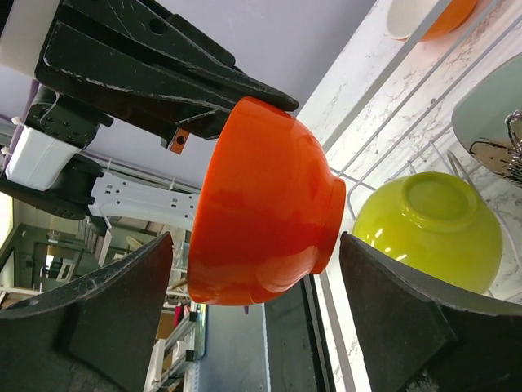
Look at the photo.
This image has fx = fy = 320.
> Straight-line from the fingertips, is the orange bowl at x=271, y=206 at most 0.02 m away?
No
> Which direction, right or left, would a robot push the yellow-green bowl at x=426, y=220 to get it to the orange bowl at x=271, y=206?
Left
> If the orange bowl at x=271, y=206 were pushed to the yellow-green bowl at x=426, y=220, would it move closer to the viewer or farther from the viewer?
Farther
